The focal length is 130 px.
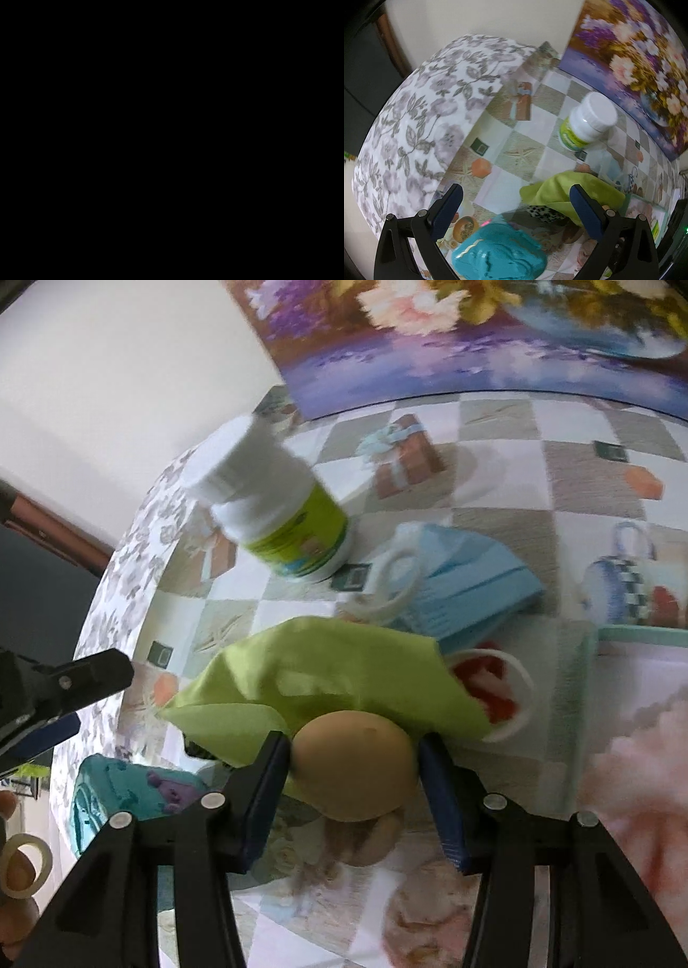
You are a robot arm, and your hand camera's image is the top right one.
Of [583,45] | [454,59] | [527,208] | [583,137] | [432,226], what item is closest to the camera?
[432,226]

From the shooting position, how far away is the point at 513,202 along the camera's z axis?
0.18 meters

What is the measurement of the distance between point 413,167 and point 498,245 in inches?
7.85

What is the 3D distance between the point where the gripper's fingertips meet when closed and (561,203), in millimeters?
60

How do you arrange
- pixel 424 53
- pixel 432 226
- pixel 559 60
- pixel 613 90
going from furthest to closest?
pixel 424 53
pixel 559 60
pixel 613 90
pixel 432 226

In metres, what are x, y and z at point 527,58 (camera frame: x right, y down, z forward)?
(0.029, -0.202, 0.250)

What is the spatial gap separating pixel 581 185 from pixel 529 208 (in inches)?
3.33

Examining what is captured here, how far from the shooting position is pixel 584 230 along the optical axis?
0.17 meters

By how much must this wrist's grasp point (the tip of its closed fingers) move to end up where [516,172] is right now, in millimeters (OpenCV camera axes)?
(2, 3, 68)

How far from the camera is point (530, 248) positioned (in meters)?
0.10

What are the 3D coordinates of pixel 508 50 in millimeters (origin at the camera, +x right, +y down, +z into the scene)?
(-20, -273, 297)

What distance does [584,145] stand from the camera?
17.5 centimetres

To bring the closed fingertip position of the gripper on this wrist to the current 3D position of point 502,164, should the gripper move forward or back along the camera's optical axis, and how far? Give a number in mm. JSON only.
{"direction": "forward", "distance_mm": 69}

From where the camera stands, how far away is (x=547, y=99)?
0.25m

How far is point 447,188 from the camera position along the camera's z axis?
170 mm

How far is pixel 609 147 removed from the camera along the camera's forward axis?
224 millimetres

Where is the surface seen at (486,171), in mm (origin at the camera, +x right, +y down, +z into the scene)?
(-43, 36, 192)

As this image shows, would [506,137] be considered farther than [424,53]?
No

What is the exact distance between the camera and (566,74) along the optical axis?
0.28 metres

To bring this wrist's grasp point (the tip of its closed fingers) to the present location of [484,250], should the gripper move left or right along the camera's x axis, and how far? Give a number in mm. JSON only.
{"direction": "left", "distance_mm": 26}

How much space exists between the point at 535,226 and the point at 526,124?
0.17 metres

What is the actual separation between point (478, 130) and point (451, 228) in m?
0.16

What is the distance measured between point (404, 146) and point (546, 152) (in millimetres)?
274

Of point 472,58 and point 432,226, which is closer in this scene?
point 432,226

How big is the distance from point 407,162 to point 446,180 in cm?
10.4

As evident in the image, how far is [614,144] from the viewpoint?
0.23m

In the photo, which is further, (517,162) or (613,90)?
(613,90)
